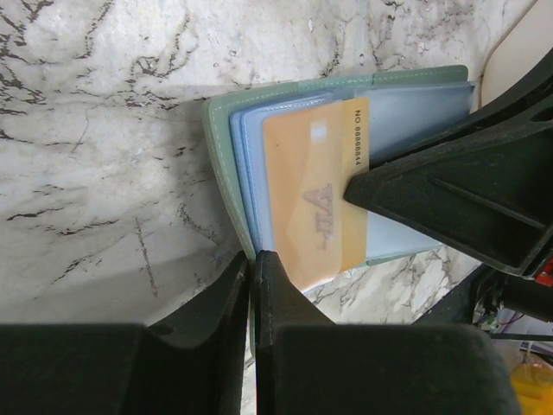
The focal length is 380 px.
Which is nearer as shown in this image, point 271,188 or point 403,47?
point 271,188

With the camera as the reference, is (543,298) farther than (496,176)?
Yes

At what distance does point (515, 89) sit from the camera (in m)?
0.17

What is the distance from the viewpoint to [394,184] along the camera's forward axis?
0.537 ft

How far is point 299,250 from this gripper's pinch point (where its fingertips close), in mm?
24

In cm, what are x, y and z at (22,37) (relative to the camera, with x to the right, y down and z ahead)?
(-6.3, -4.2, 9.3)

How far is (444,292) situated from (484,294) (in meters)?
0.10

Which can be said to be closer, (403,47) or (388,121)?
(388,121)

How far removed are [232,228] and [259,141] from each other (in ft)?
0.13

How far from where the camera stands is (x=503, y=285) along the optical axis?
17.90 inches

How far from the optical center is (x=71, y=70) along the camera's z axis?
0.10 metres

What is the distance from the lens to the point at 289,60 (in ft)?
0.51

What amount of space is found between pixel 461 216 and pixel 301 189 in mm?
72

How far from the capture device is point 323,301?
215mm

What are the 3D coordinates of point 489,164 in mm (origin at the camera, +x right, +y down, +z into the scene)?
(86, -17, 152)

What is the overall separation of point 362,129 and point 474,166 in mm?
48

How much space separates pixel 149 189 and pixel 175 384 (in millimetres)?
87

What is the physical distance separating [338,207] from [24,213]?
12.1cm

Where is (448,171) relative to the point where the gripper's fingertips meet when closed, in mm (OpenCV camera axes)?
(81, -35, 8)

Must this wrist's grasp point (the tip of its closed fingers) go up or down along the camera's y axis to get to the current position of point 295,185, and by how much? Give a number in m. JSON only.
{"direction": "up", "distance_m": 0.029}

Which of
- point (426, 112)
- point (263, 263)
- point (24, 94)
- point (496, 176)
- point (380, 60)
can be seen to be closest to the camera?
point (24, 94)

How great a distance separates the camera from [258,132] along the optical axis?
0.13 m

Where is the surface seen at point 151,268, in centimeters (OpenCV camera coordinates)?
(-4.4, 2.2, 13.3)

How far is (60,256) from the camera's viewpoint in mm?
110

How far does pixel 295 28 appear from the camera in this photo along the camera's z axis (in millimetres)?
153

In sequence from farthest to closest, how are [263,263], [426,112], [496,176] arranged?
[426,112] → [496,176] → [263,263]

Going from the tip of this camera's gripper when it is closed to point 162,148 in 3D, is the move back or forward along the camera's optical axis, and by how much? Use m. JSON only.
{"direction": "back", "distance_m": 0.024}
